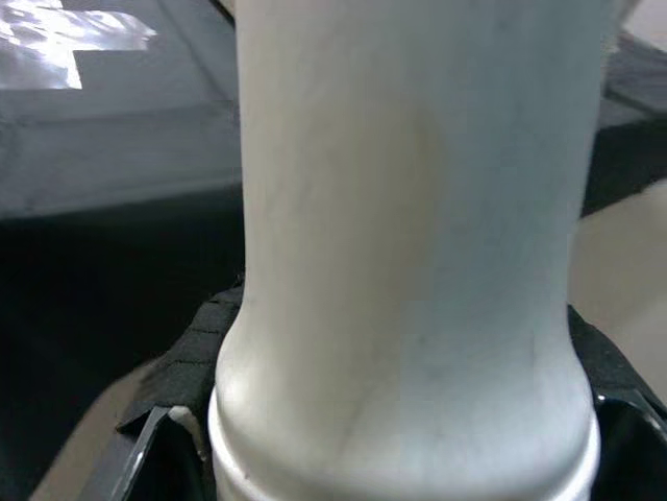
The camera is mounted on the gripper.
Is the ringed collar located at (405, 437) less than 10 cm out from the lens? Yes
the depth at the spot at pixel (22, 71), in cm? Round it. 22 cm
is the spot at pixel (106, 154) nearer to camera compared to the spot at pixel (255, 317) No
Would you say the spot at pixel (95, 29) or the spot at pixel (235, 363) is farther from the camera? The spot at pixel (95, 29)
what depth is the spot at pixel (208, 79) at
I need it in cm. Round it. 26 cm
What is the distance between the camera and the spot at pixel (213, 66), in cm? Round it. 27 cm
